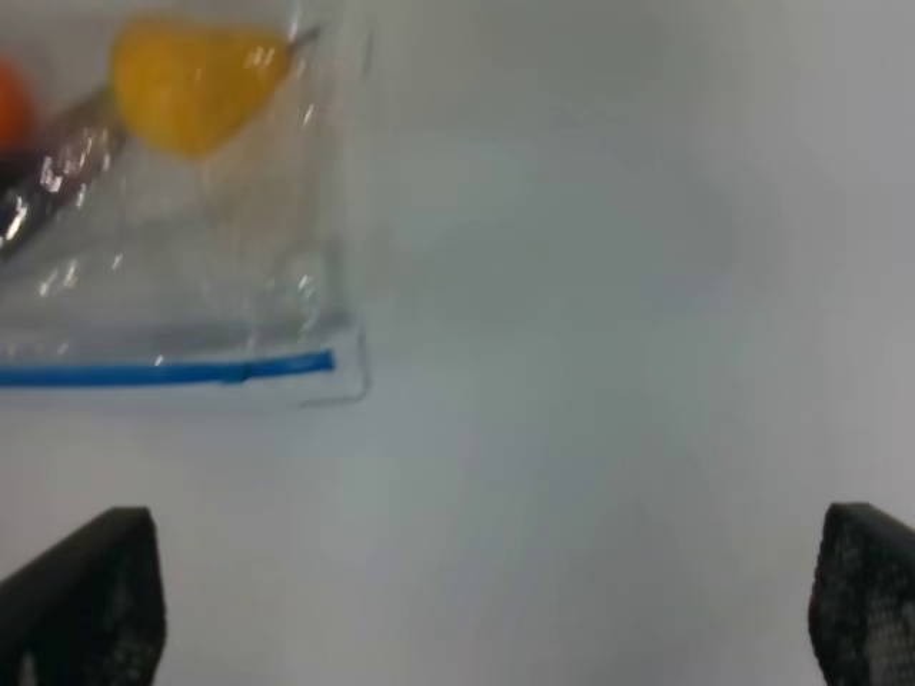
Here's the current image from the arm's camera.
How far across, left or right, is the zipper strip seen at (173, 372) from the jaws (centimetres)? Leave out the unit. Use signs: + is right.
-14.0
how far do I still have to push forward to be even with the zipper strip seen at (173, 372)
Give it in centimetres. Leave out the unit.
28.6
